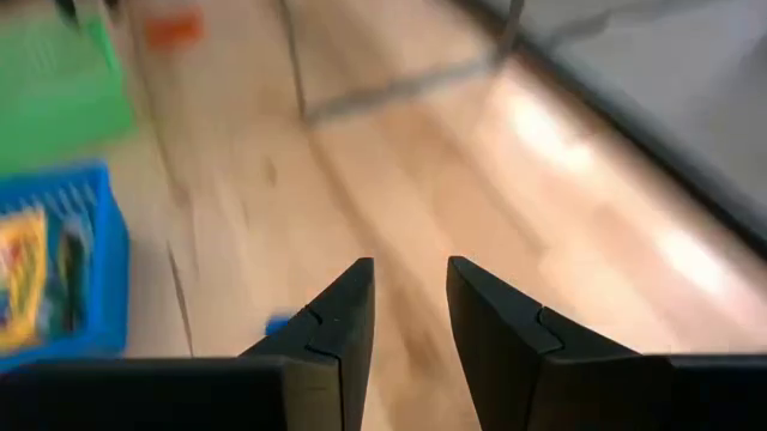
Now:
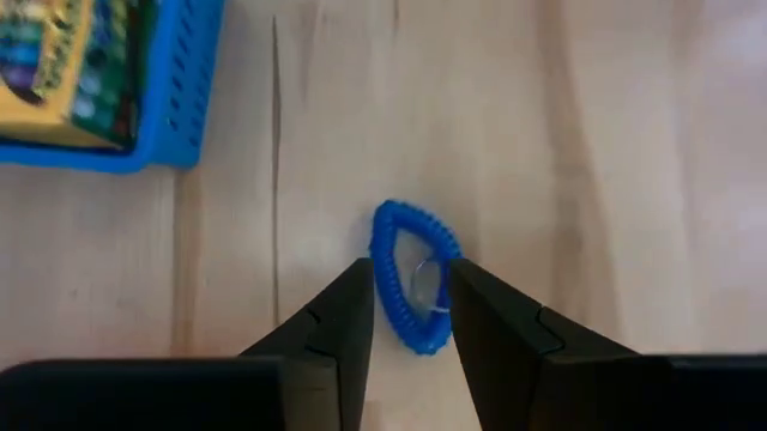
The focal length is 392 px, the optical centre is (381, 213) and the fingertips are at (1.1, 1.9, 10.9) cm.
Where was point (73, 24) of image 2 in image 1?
[33, 271]
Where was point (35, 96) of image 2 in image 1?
[6, 321]
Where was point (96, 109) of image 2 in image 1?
[50, 322]
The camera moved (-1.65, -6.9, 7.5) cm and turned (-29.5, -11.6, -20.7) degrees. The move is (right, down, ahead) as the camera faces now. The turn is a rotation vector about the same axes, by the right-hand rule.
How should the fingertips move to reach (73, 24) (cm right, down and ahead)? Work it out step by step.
In image 1: (33, 271)
Lens distortion: small
Corrected for the turn = (33, 271) rotated by (29.5, 11.6, 20.7) degrees = (158, -44)
Shift in x = 158 − 73 = 85 px
Pixels from centre = 158 − 381 = -223 px
Depth = (focal length × move right − pixels from centre × move ahead) ÷ shift = (392 × (-1.65) − (-223) × 7.5) ÷ 85 = (-646.8 − (-1672.5)) ÷ 85 = 1025.7 ÷ 85 = 12.1 cm
Right of the camera = (x − centre x) × depth ÷ focal length = (73 − 381) × 12.1 ÷ 392 = -9.5 cm
Down from the camera = (y − centre y) × depth ÷ focal length = (24 − 213) × 12.1 ÷ 392 = -5.8 cm
From the fingertips = (right, down, depth) − fingertips = (-9.5, -5.8, 12.1) − (1.1, 1.9, 10.9) = (-10.6, -7.7, 1.2) cm
Between the fingers? no
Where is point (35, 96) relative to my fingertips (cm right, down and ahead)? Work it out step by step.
In image 1: (6, 321)
Lens distortion: small
Corrected for the turn = (6, 321) rotated by (29.5, 11.6, 20.7) degrees = (137, 1)
Shift in x = 137 − 35 = 102 px
Pixels from centre = 137 − 381 = -244 px
Depth = (focal length × move right − pixels from centre × move ahead) ÷ shift = (392 × (-1.65) − (-244) × 7.5) ÷ 102 = (-646.8 − (-1830)) ÷ 102 = 1183.2 ÷ 102 = 11.6 cm
Right of the camera ≈ -10.4 cm
Down from the camera ≈ -3.5 cm
From the fingertips = (right, down, depth) − fingertips = (-10.4, -3.5, 11.6) − (1.1, 1.9, 10.9) = (-11.5, -5.4, 0.7) cm
Between the fingers? no
